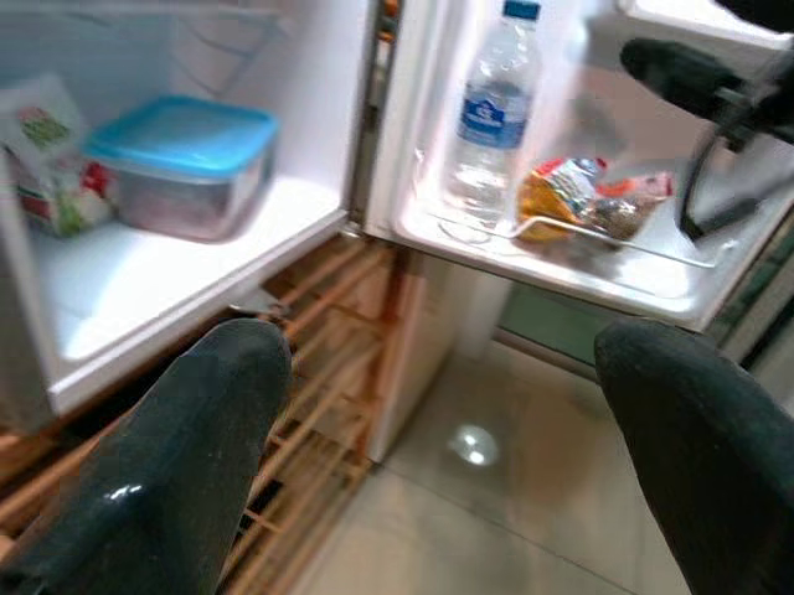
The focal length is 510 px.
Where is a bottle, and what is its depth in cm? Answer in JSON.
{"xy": [505, 71], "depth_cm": 45.7}
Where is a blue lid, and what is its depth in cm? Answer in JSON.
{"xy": [169, 148], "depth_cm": 44.9}
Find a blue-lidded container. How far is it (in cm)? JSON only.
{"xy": [191, 160], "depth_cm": 43.9}
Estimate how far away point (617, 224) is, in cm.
49.0
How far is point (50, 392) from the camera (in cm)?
31.2
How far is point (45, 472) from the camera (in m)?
0.32
